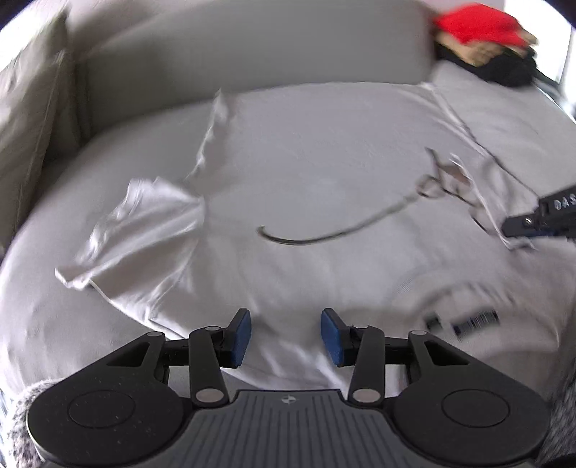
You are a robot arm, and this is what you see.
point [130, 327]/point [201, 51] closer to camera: point [130, 327]
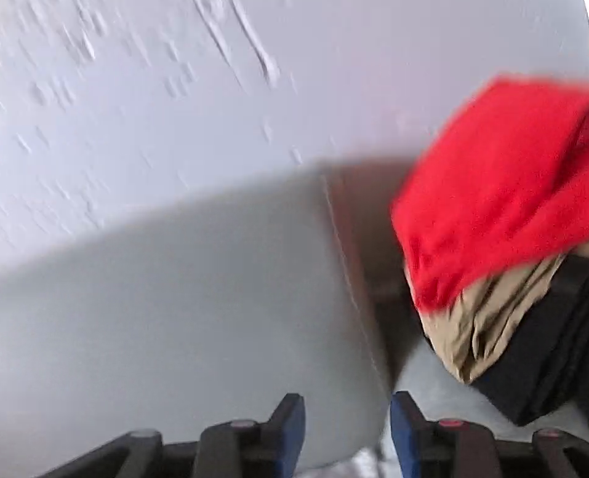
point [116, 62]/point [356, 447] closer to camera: point [356, 447]
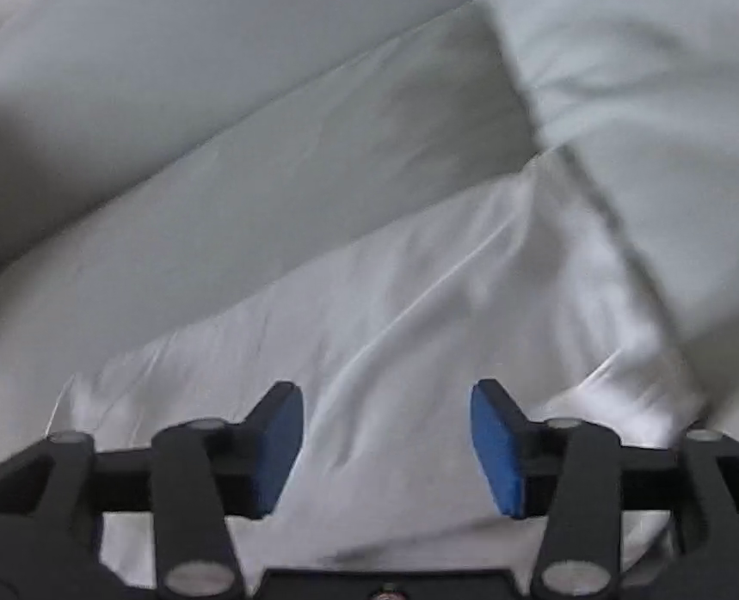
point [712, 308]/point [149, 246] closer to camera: point [712, 308]
